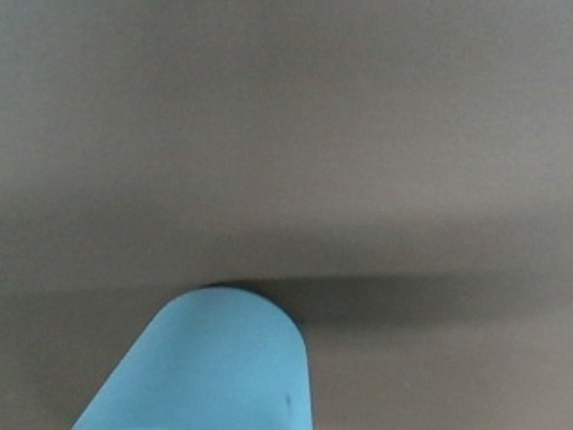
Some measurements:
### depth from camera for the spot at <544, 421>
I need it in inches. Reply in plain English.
Along the camera's viewing axis, the spot at <544, 421> is 9.9 inches out.

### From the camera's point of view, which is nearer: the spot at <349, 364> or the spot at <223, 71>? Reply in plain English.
In this photo, of the spot at <349, 364> and the spot at <223, 71>, the one closer to the camera is the spot at <223, 71>.

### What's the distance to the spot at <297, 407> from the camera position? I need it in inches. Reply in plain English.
Relative to the camera, the spot at <297, 407> sits at a depth of 8.0 inches.

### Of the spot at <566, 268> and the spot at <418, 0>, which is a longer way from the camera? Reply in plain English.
Ranking the spot at <566, 268> and the spot at <418, 0> by depth, the farther comes out as the spot at <566, 268>.

